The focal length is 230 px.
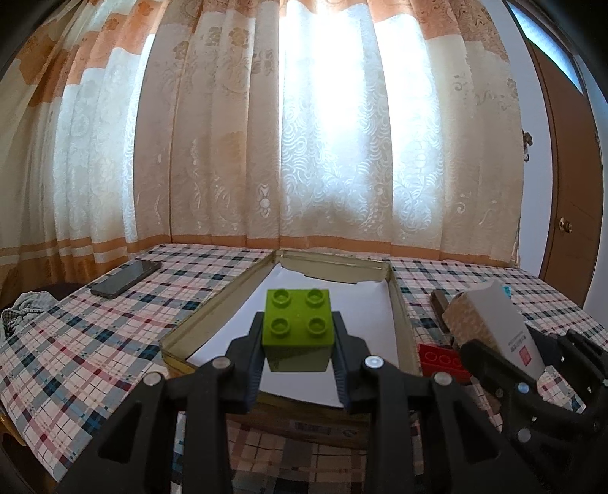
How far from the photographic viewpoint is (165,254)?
0.51 meters

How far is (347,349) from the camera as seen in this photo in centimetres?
8.7

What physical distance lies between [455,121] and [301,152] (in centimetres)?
42.3

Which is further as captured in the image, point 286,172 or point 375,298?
point 286,172

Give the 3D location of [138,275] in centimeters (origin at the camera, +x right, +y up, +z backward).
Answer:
(-29.7, -2.9, -36.3)

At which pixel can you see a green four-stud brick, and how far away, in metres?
[298,324], 0.098 metres

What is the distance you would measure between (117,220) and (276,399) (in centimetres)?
72.7

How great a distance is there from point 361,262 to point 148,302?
0.35m

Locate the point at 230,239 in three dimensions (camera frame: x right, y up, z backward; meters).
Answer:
(-0.172, 0.051, -0.582)

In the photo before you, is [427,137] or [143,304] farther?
[427,137]

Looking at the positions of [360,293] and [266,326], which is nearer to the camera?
[266,326]

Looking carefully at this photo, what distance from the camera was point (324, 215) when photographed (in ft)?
1.86

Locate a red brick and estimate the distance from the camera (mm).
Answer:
(442,360), 179 mm

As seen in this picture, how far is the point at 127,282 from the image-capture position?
0.33m

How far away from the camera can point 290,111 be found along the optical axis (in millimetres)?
444

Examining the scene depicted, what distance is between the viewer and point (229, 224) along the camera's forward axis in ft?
1.87

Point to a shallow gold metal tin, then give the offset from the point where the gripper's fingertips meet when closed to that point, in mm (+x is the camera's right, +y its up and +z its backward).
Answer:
(400, 308), offset (117, -20, -109)

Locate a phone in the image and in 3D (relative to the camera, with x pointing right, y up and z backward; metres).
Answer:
(125, 278), at (-0.316, -0.034, -0.344)

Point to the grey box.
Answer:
(494,323)

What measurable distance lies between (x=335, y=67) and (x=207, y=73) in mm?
319

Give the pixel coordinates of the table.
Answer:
[76, 342]

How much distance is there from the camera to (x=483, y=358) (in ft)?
0.31

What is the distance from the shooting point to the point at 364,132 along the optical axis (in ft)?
1.50
